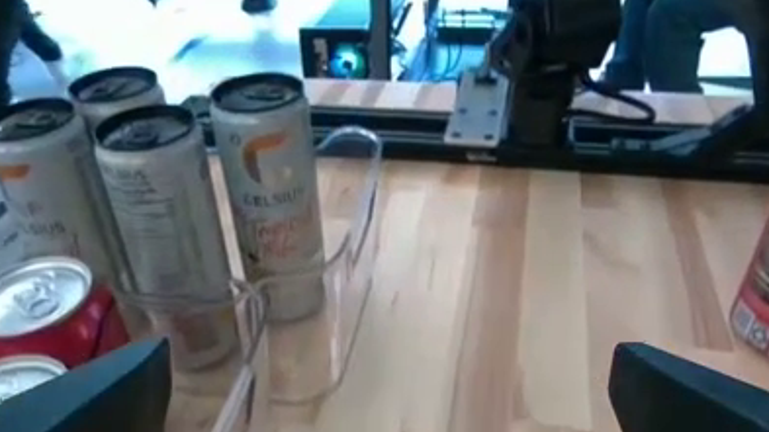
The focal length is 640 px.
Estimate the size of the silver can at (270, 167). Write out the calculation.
Physical size ≈ 16.4 cm
Endpoints: (252, 75), (301, 318)
Apparent size = sqrt((301 - 252)^2 + (318 - 75)^2) = 248 px
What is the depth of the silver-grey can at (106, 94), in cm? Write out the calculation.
Physical size ≈ 5.4 cm
Endpoints: (76, 106), (157, 76)
Apparent size = sqrt((157 - 76)^2 + (106 - 76)^2) = 86 px
Depth = focal length * physical size / apparent size = 640 * 5.4 / 86 = 40.2 cm
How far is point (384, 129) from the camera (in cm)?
65.5
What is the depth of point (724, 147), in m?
0.539
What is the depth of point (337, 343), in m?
0.429
